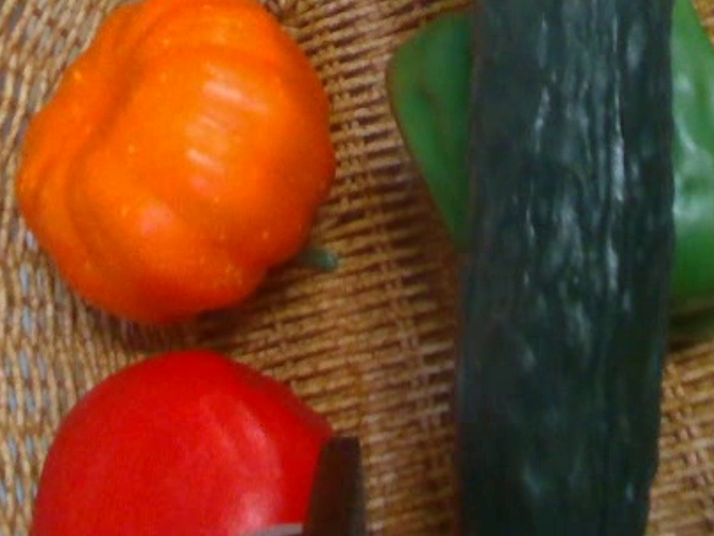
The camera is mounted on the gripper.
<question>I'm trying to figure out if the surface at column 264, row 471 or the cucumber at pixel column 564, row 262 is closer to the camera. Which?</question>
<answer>The cucumber at pixel column 564, row 262.</answer>
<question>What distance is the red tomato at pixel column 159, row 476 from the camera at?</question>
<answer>214 millimetres.</answer>
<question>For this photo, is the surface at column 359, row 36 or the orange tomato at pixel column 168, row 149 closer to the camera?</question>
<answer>The orange tomato at pixel column 168, row 149.</answer>
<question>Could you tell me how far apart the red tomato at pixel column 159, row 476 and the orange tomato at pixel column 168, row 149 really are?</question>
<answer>67 millimetres.</answer>
